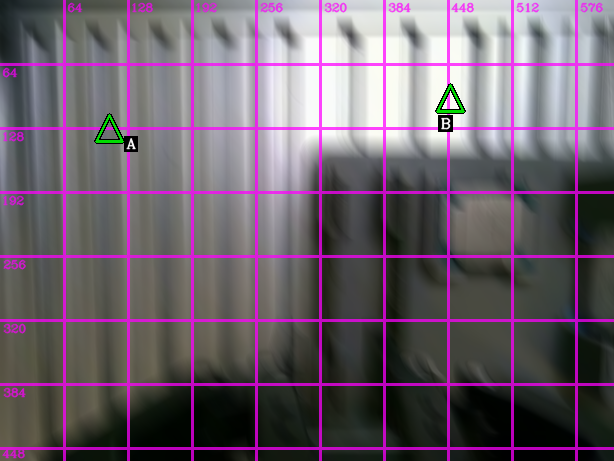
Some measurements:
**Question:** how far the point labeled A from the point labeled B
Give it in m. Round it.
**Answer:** 0.22

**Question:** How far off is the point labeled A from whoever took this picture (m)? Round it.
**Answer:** 0.25

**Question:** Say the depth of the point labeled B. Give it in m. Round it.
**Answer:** 0.24

